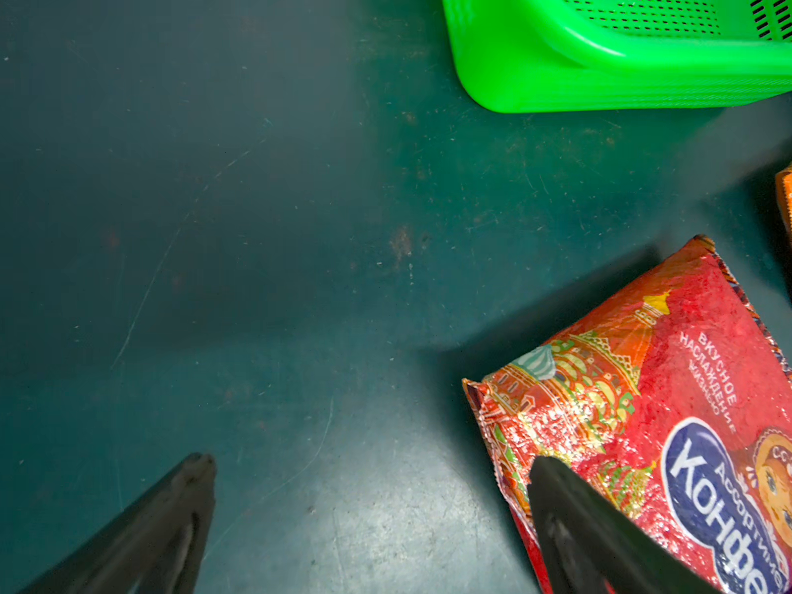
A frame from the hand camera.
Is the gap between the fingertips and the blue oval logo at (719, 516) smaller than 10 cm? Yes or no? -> no
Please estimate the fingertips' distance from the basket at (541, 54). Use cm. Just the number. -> 20.5
